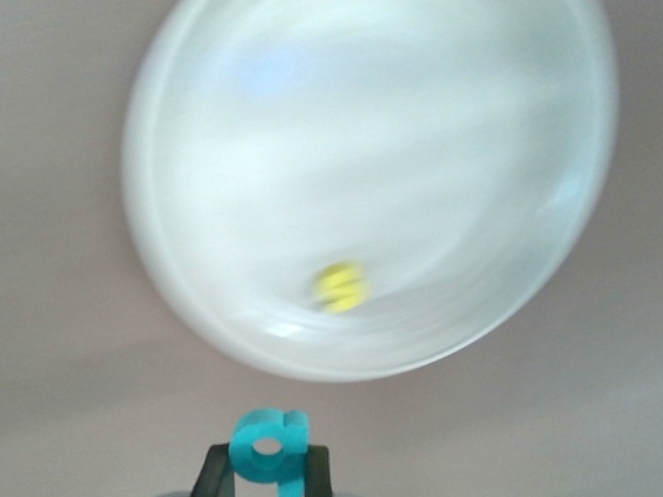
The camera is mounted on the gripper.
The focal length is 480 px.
how wide the yellow letter is (inches)?
1.0 inches, roughly.
what depth is the beige plate at
(in inches)
Looks like 8.7 inches.
From the camera, how far is the yellow letter (inches)?
9.5 inches, roughly.
